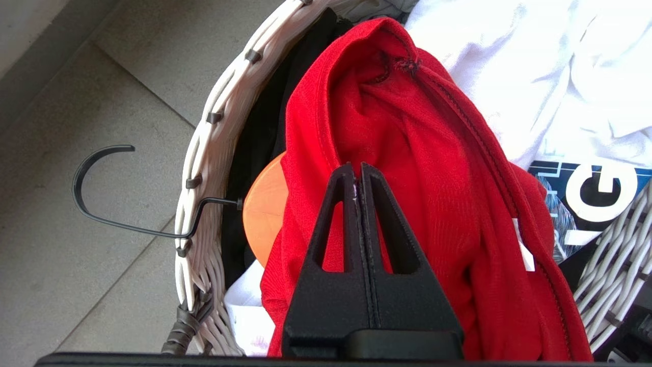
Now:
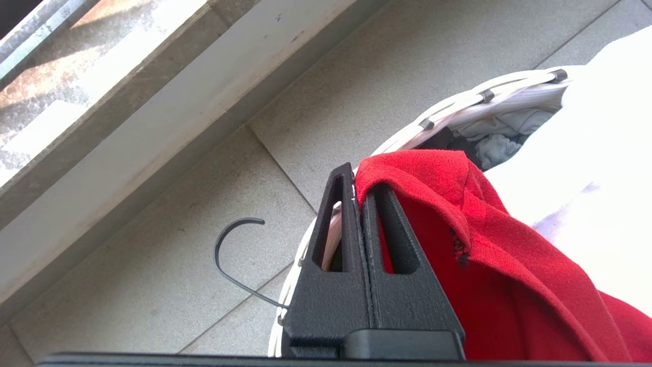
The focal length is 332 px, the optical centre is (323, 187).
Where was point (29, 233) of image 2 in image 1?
out of view
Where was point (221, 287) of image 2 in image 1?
[115, 239]
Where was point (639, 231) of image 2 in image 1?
[509, 91]
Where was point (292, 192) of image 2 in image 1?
[173, 119]
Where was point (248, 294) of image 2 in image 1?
[151, 238]
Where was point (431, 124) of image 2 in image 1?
[310, 1]
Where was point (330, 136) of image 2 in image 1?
[203, 46]
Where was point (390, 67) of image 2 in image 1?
out of view
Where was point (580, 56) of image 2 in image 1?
out of view
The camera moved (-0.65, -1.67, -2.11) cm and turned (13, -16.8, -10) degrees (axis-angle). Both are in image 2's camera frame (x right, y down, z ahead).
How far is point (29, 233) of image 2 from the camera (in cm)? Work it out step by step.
Match in image 1: out of view, so can't triangulate
Depth by eye ≈ 41.0 cm
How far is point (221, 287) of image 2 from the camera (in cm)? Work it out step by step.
Match in image 1: (115, 239)
Lens distortion: small
Corrected for the turn = (115, 239) rotated by (-13, 16.8, 10) degrees = (215, 281)
Shift in x = 215 - 221 = -6 px, too small to triangulate
Depth by eye ≈ 59.2 cm
